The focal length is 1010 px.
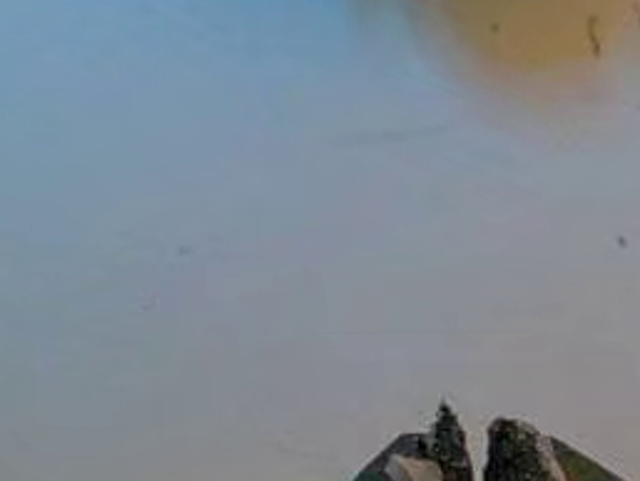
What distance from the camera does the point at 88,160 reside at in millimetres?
175

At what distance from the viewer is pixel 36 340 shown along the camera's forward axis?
189 millimetres

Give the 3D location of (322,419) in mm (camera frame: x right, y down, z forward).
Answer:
(1, 35, 195)

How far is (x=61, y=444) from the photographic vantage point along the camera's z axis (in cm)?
19.8

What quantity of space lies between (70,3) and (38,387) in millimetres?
72

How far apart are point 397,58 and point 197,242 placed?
0.156 feet

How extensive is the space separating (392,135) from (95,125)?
0.05 meters

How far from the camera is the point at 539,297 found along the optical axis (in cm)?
18.4

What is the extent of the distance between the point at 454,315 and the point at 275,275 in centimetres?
3.4

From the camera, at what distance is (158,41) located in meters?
0.17

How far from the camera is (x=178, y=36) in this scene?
0.543ft

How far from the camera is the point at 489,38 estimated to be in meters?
0.16

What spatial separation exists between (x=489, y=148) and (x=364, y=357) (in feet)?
0.15

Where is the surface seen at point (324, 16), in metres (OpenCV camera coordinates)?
(0.001, -0.035, 0.163)

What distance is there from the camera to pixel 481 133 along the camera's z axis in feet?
0.56

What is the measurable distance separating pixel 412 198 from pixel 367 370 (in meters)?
0.04

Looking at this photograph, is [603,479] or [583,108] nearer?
[603,479]

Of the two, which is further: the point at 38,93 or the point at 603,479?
the point at 38,93

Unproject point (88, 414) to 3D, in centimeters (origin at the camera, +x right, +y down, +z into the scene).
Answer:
(-4.5, 3.4, 19.6)

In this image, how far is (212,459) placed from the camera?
0.20 meters
